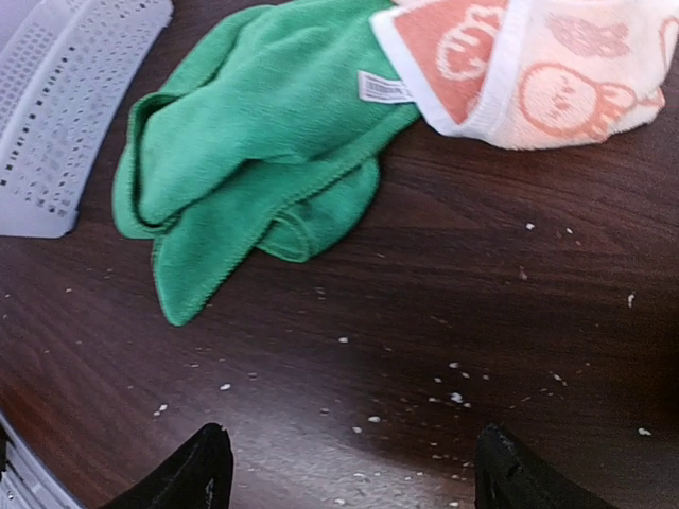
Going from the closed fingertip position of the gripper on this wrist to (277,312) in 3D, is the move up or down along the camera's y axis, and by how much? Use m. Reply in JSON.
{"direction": "up", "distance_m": 0.023}

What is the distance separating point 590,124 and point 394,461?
19.1cm

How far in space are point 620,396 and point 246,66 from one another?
0.248 m

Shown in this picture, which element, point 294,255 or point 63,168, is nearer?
point 294,255

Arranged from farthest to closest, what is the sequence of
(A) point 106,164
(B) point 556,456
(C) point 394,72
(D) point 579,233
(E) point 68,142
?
1. (A) point 106,164
2. (E) point 68,142
3. (C) point 394,72
4. (D) point 579,233
5. (B) point 556,456

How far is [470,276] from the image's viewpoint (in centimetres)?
16.5

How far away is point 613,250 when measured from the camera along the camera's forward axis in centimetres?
14.8

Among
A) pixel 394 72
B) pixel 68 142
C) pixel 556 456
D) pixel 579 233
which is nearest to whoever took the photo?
pixel 556 456

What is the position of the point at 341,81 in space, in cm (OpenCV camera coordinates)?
(-0.2, -8.8, 17.2)

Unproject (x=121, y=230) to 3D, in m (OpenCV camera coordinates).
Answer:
(-0.127, -0.012, 0.178)

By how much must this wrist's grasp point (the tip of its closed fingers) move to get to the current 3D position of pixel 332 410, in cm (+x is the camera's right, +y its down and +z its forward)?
(-0.8, 2.3, 7.2)

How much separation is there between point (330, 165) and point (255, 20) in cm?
13.2

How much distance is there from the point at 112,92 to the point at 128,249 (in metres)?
0.160

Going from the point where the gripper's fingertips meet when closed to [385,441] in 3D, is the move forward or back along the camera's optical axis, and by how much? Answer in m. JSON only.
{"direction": "forward", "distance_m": 0.062}

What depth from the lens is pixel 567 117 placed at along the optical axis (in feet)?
0.481

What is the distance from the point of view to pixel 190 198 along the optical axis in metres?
0.161

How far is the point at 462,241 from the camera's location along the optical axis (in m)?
0.171

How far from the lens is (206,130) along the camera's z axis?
0.493ft

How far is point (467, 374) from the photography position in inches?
6.03

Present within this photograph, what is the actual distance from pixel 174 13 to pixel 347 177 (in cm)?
33.3

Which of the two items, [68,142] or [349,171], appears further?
[68,142]

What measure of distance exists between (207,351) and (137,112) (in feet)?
0.490

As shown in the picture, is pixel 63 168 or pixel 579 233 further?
pixel 63 168

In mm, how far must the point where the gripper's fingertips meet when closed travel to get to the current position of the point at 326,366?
80

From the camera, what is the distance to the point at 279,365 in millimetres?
177

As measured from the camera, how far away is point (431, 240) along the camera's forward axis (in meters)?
0.175

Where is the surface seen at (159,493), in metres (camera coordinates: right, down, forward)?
(-0.038, 0.050, 0.056)
